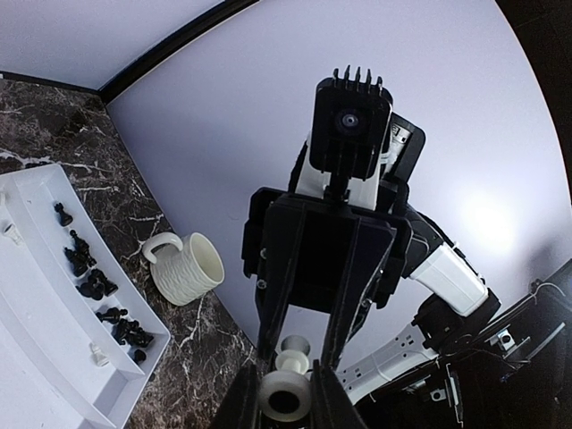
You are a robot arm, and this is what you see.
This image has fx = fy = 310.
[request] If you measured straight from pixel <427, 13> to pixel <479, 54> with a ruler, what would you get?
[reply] 155 mm.
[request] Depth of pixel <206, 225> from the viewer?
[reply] 669 mm.
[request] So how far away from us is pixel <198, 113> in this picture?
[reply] 619 mm.
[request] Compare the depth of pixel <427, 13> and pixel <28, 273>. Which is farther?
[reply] Pixel <427, 13>.
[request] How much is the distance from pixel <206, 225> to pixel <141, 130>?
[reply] 266 mm.
